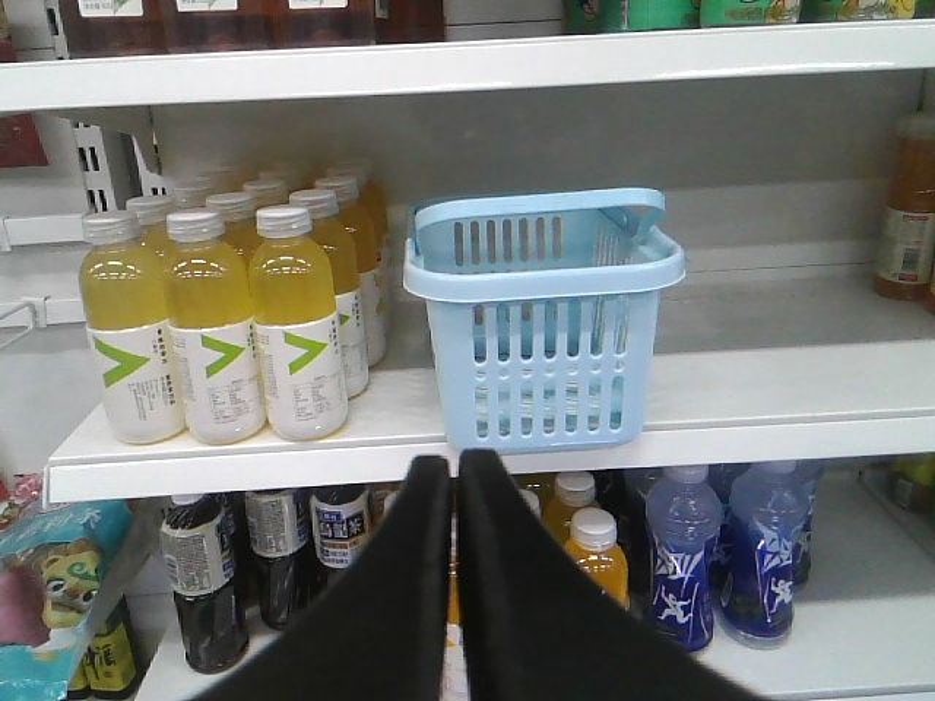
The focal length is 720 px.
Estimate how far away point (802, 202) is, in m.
0.866
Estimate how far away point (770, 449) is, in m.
0.582
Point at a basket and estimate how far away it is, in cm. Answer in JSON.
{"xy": [541, 285], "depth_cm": 47.2}
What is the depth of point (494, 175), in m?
0.850
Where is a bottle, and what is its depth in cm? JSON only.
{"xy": [121, 273], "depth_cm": 54.5}
